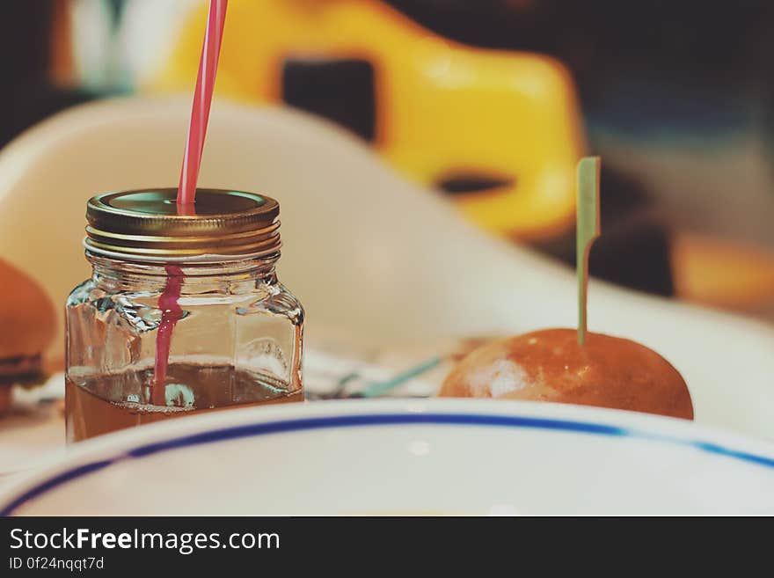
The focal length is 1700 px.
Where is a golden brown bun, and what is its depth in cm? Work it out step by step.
Pixel: (573, 373)
Endpoints: (458, 364), (683, 382)
Apparent span = √((683 − 458)² + (382 − 364)²) = 226 px
Actual span ≈ 8.0 cm
Distance = focal length × actual span ÷ apparent span = 1700 × 8.0 ÷ 226 = 60.2 cm
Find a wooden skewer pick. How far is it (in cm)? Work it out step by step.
Pixel: (586, 230)
Endpoints: (579, 343), (591, 157)
Apparent span = √((591 − 579)² + (343 − 157)²) = 186 px
Actual span ≈ 6.4 cm
Distance = focal length × actual span ÷ apparent span = 1700 × 6.4 ÷ 186 = 58.5 cm
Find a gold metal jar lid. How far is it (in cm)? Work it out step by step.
Pixel: (180, 225)
Endpoints: (87, 225), (279, 225)
Apparent span = 279 − 87 = 192 px
Actual span ≈ 6.9 cm
Distance = focal length × actual span ÷ apparent span = 1700 × 6.9 ÷ 192 = 61.1 cm
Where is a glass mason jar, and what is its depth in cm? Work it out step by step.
Pixel: (178, 310)
Endpoints: (71, 441), (272, 200)
Apparent span = √((272 − 71)² + (441 − 200)²) = 314 px
Actual span ≈ 11.8 cm
Distance = focal length × actual span ÷ apparent span = 1700 × 11.8 ÷ 314 = 63.9 cm
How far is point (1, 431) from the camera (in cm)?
71.8
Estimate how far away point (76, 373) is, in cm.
64.8
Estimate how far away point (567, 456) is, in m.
0.470
